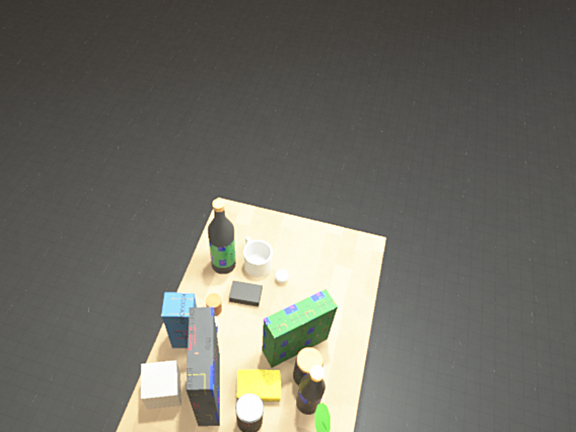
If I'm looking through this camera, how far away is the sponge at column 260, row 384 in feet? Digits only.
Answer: 4.1
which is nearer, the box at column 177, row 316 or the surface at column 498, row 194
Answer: box at column 177, row 316
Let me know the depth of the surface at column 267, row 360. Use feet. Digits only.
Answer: 4.4
